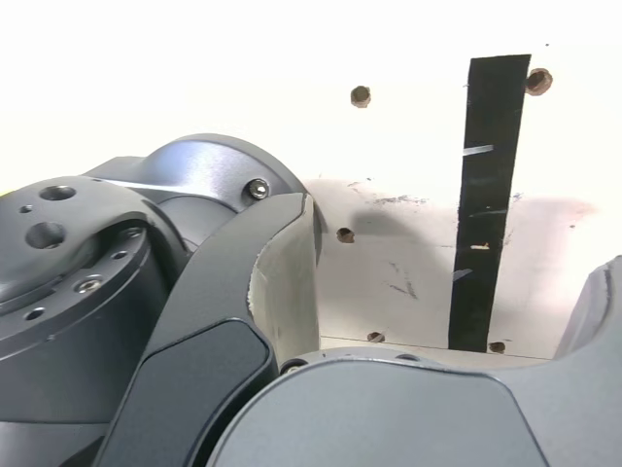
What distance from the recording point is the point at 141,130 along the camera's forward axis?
188 mm

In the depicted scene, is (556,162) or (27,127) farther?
(27,127)

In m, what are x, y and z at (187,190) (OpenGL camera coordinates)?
(-0.054, 0.020, -0.170)

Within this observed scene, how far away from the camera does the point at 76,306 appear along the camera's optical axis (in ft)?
0.294

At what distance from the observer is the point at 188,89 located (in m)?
0.171

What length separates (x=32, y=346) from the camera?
87 mm

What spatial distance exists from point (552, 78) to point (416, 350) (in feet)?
0.500

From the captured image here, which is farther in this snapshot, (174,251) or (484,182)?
(484,182)

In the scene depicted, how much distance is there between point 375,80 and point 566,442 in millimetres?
134

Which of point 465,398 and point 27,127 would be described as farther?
point 27,127

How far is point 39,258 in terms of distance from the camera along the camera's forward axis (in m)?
0.093

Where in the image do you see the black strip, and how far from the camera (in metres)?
[489,198], 0.164 metres

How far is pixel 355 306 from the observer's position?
0.704 feet

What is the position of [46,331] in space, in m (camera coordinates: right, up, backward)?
(-0.061, -0.023, -0.087)

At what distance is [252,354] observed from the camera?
6.8 cm

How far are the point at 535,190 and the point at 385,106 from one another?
0.235 feet

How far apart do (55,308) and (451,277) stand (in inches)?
6.51

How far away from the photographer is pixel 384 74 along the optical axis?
14.9 centimetres
